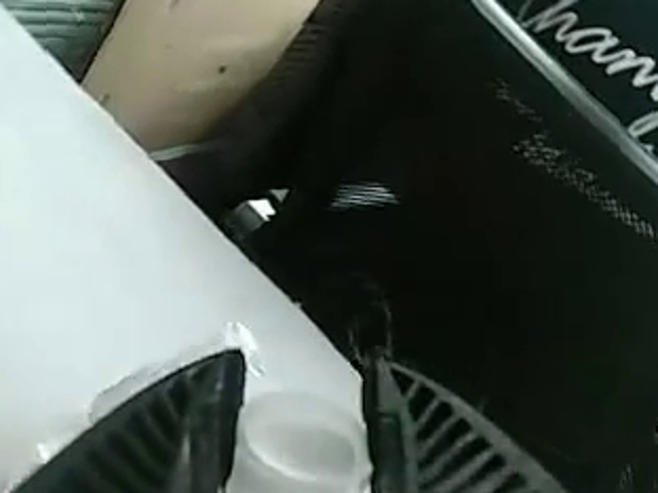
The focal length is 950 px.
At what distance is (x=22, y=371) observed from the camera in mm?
397

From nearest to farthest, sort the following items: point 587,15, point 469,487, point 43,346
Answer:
point 469,487, point 43,346, point 587,15

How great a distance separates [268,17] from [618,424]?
105.7cm

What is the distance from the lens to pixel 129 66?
1.33m

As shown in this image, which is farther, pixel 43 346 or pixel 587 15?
pixel 587 15

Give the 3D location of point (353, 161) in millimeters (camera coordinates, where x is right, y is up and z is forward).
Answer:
(17, 61, 681)

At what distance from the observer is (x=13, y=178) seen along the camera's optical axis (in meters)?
0.48

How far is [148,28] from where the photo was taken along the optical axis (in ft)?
4.26

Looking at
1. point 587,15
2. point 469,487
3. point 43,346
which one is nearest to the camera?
point 469,487

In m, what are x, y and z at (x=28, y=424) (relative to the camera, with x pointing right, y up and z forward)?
(-0.119, -0.071, 0.380)

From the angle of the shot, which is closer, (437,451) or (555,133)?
(437,451)

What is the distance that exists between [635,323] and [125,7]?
87.2 cm

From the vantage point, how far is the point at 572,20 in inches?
31.30

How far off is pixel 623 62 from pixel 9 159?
509 mm

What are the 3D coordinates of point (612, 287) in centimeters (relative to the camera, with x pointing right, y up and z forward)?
(17.4, -2.5, 58.3)

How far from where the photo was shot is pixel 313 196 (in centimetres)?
71.3

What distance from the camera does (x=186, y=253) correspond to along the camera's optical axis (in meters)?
0.52

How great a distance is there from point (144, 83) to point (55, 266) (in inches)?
38.98

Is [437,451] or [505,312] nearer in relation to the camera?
[437,451]

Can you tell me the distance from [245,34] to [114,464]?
1.44 metres

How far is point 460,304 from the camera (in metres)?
0.66

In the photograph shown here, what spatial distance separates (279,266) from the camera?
742 mm

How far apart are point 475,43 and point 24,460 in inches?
14.08
